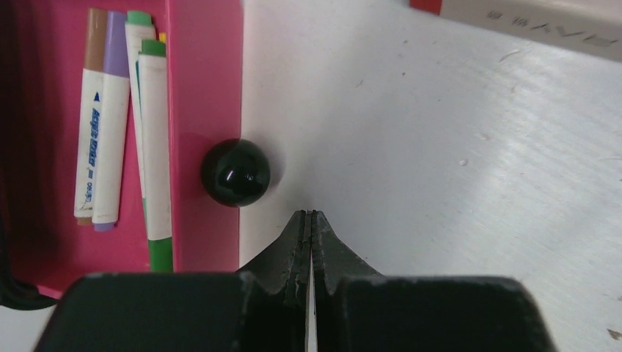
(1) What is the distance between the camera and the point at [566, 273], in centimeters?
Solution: It's 12.2 cm away.
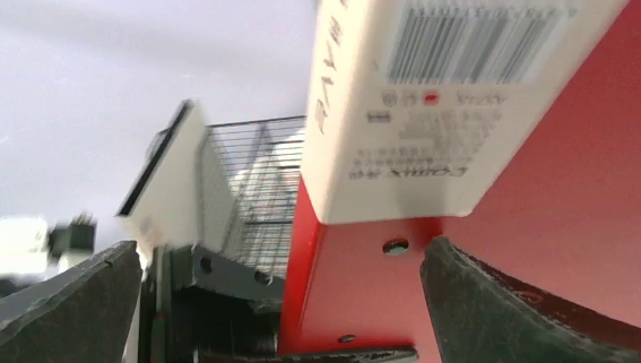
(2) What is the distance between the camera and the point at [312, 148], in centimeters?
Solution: It's 12.7 cm away.
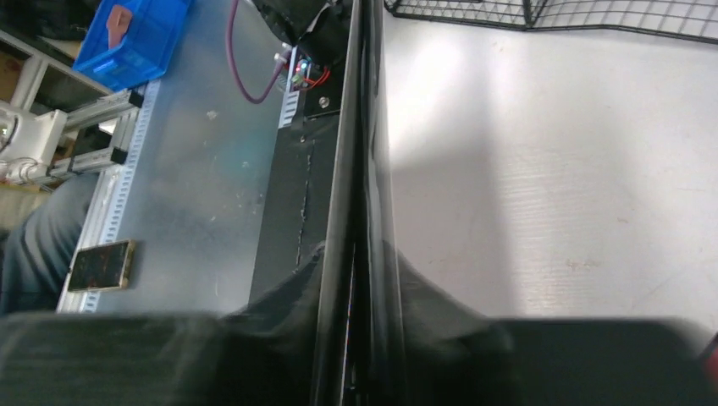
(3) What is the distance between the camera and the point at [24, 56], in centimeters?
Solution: It's 223.4 cm away.
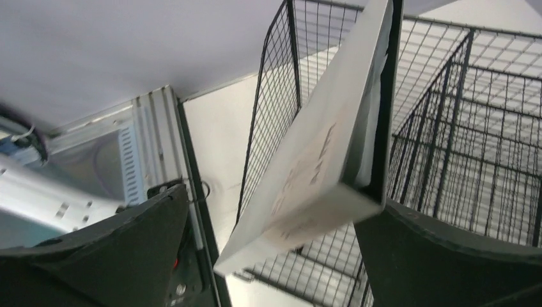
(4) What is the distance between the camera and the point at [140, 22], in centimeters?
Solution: It's 45.0 cm away.
